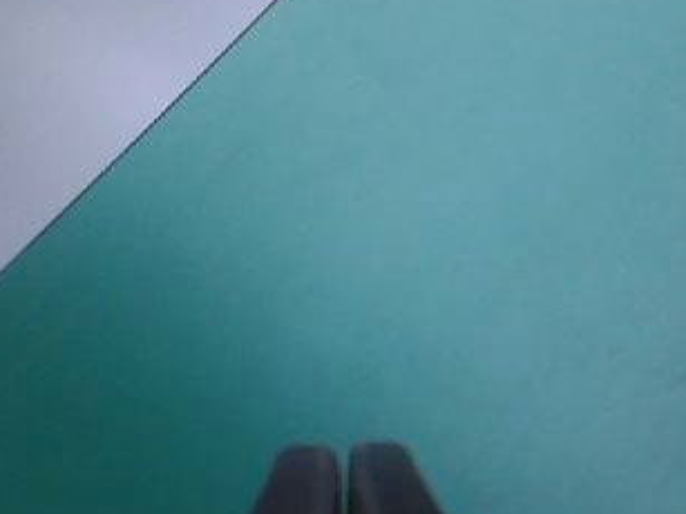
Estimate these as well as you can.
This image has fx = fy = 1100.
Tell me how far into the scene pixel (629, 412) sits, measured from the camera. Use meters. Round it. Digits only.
0.38
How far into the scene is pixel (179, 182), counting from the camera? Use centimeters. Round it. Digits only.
52
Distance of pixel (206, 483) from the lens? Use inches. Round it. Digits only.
17
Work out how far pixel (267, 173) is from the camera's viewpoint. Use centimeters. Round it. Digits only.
50
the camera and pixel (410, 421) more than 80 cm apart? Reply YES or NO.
NO
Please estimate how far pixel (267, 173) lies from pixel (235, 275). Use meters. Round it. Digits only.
0.05
